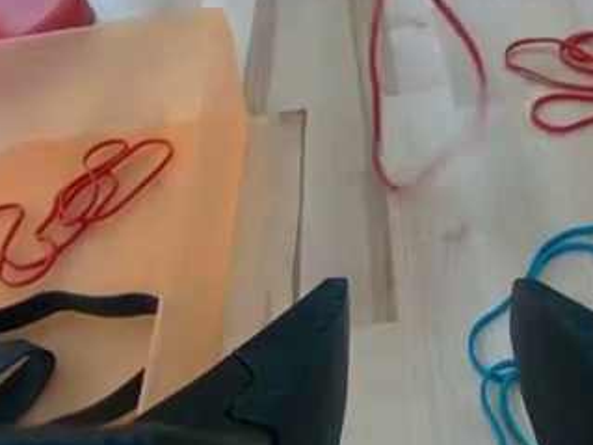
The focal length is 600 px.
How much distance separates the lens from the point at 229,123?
1.050 ft

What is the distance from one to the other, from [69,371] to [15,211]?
122 millimetres

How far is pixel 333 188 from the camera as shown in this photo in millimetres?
312

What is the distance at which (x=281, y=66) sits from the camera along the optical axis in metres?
0.398

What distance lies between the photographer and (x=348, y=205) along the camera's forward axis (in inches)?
11.93

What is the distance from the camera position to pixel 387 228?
287mm

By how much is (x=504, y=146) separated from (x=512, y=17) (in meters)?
0.125

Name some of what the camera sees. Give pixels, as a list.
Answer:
- red rubber band (426,45)

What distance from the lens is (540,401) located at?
8.8cm

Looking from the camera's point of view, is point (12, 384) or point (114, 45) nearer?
point (12, 384)

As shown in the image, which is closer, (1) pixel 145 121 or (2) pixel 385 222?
(2) pixel 385 222

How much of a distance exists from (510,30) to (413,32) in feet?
0.208

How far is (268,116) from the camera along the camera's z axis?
36.6 centimetres

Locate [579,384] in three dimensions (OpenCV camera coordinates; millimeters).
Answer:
(37, 21, 74)

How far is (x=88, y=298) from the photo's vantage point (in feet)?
0.937

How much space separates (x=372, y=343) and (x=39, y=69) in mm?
254

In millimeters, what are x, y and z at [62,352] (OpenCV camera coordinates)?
(-102, 57, 283)
